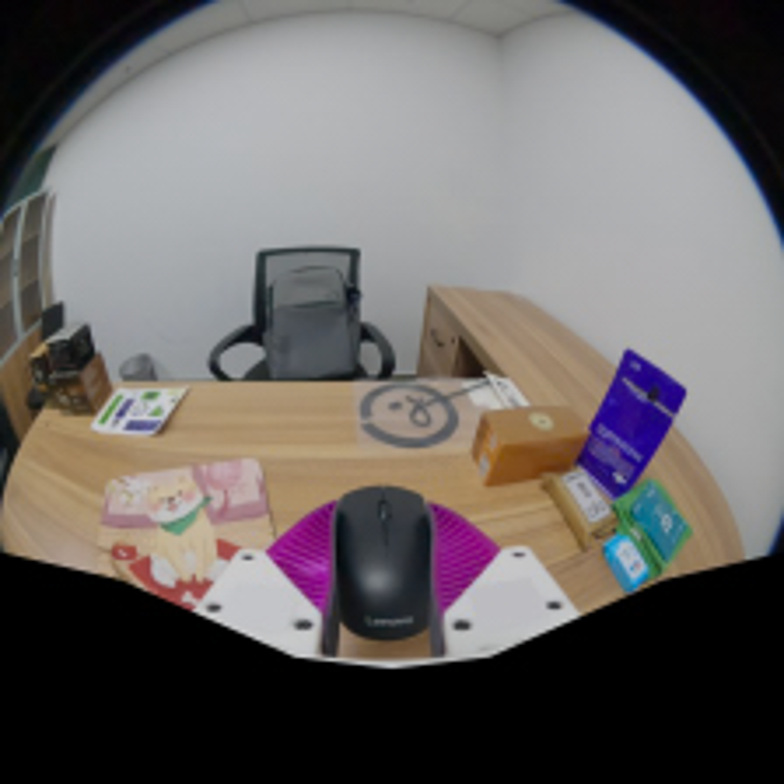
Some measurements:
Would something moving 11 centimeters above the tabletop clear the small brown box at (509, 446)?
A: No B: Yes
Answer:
B
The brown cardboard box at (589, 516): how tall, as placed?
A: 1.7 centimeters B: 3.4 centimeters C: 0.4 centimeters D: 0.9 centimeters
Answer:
B
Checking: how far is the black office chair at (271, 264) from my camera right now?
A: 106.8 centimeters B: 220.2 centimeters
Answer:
A
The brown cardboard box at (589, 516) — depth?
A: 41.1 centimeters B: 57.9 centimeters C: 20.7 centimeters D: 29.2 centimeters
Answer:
D
